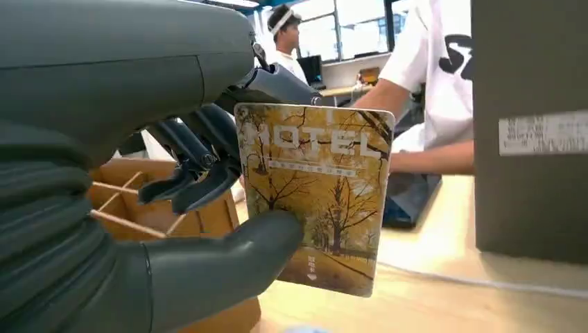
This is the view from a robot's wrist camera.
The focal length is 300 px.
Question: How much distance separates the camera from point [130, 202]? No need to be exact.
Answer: 23 cm

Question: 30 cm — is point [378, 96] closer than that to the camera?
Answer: no

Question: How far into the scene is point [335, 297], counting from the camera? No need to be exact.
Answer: 25 cm

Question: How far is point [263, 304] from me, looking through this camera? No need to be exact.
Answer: 26 cm

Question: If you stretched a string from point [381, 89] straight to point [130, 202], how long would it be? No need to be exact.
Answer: 54 cm

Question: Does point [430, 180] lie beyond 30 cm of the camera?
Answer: yes

